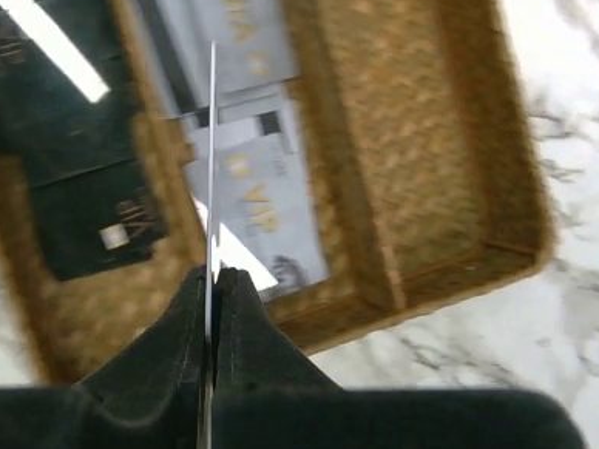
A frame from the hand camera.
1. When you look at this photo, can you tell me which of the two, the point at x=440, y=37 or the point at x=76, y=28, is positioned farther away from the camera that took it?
The point at x=440, y=37
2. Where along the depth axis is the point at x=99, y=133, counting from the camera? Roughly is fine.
30 centimeters
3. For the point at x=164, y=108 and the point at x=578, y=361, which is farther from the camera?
The point at x=578, y=361
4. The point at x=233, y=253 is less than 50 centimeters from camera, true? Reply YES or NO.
YES
